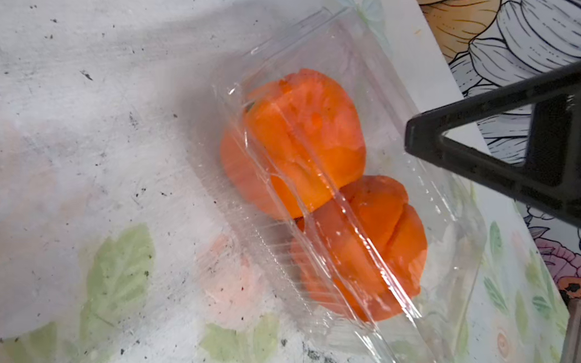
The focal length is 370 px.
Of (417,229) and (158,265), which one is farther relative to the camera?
(417,229)

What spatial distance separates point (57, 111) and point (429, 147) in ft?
0.586

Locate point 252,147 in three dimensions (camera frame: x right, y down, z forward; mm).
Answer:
(-21, -16, 189)

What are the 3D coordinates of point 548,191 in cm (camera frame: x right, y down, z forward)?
(10.4, 0.4, 18.0)

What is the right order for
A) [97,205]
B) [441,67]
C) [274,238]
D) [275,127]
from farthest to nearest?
[441,67]
[274,238]
[275,127]
[97,205]

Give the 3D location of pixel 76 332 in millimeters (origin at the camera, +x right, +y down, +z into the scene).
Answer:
(-88, 59, 137)

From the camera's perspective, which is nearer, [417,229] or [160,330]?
[160,330]

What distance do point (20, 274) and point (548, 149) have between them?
23.7cm

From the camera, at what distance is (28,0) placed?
6.24 inches

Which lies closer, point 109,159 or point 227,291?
point 109,159

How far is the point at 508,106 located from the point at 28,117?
0.211 metres

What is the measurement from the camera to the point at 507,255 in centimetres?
47.0

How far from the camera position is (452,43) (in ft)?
1.915

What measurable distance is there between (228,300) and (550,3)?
0.532 meters

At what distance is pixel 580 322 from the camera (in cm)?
57.7

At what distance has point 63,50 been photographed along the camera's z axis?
165 mm

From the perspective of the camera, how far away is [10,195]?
5.19 inches

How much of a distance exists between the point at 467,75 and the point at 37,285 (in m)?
0.595

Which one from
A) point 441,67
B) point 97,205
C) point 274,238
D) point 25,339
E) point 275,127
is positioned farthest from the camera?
point 441,67

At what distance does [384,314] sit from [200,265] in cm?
9.5

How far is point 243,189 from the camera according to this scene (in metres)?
0.207

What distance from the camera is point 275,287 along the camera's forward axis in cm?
21.9

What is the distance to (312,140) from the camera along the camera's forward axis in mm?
196
